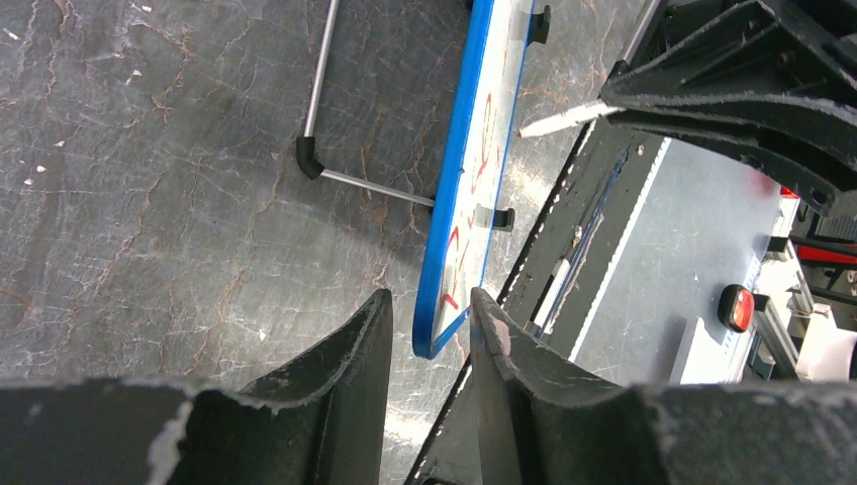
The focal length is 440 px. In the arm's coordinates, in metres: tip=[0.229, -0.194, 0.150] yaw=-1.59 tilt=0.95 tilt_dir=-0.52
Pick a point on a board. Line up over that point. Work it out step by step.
Board: at (442, 315)
Where the gripper would land: (429, 298)
Offset right in the picture ≈ -0.001 m
Offset up in the picture ≈ -0.004 m
Picture right, in the arm's axes = (cos(yaw), sin(yaw)) = (cos(-1.59), sin(-1.59)) = (-0.019, -1.000)
Picture up, in the arm's axes = (-sin(yaw), cos(yaw)) = (1.000, -0.019)
Move = offset right · picture right + offset up · picture up = -0.001 · (-0.019, -1.000) + (-0.004) · (1.000, -0.019) = (-0.004, 0.001) m
Target = tip + move = (0.229, -0.194) + (-0.004, 0.001) = (0.225, -0.193) m
Distance to move = √((-0.004)² + 0.001²) = 0.004 m
Lined up before moving (within 0.02 m)? 0.004 < 0.02, so yes
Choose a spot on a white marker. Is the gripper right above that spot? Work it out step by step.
White marker: at (593, 110)
Where the gripper would land: (429, 298)
Offset right in the picture ≈ 0.135 m
Offset up in the picture ≈ 0.085 m
Picture right, in the arm's axes = (cos(yaw), sin(yaw)) = (cos(-1.59), sin(-1.59)) = (-0.019, -1.000)
Picture up, in the arm's axes = (-sin(yaw), cos(yaw)) = (1.000, -0.019)
Move = offset right · picture right + offset up · picture up = 0.135 · (-0.019, -1.000) + 0.085 · (1.000, -0.019) = (0.082, -0.137) m
Target = tip + move = (0.229, -0.194) + (0.082, -0.137) = (0.311, -0.331) m
Distance to move = √(0.082² + (-0.137)²) = 0.160 m
Lined up (within 0.02 m)? 0.160 ≥ 0.02, so no
